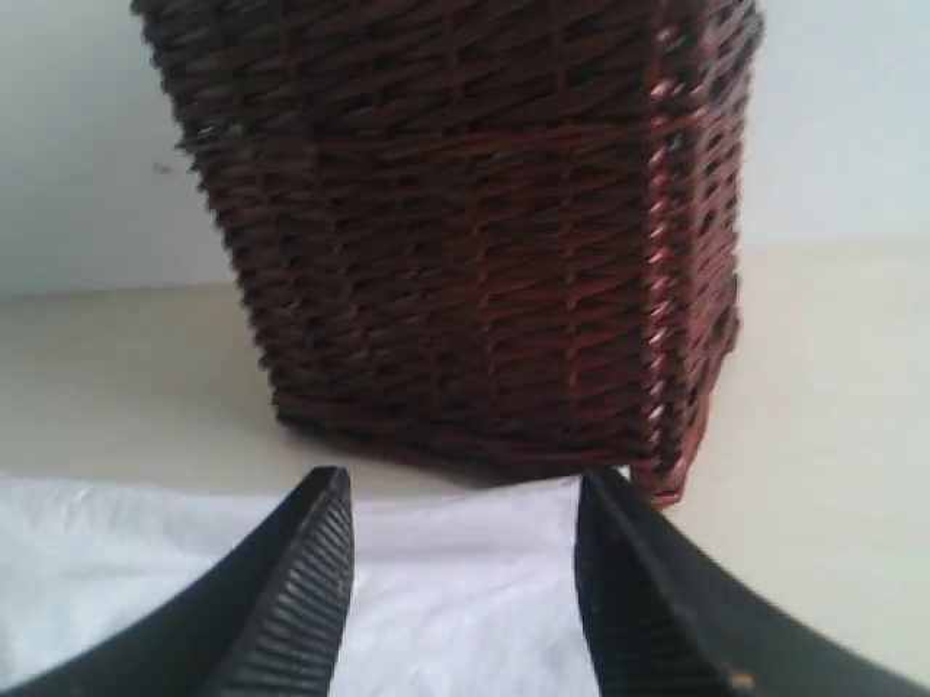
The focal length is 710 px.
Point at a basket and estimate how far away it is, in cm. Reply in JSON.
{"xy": [472, 199], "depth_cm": 33.3}
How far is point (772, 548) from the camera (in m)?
0.35
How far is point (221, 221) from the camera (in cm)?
42.7
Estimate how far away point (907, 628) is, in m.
0.31
